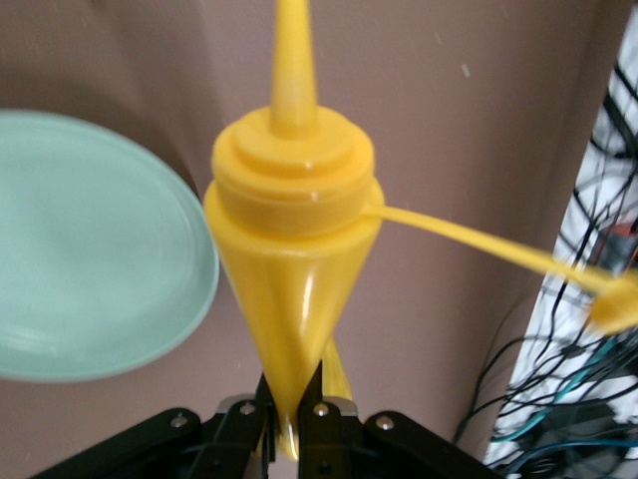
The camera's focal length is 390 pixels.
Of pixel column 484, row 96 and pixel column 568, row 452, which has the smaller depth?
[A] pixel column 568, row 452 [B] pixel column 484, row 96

[B] pixel column 484, row 96

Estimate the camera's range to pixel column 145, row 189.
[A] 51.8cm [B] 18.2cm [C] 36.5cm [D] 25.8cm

[D] 25.8cm

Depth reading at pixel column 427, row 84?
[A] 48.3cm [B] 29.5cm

[B] 29.5cm

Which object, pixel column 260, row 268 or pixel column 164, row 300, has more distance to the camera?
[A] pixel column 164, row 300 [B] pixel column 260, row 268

[A] pixel column 164, row 300

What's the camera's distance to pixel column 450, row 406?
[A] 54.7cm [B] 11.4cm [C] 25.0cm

[A] 54.7cm

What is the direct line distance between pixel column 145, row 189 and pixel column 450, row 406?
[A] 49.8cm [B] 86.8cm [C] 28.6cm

[A] 49.8cm

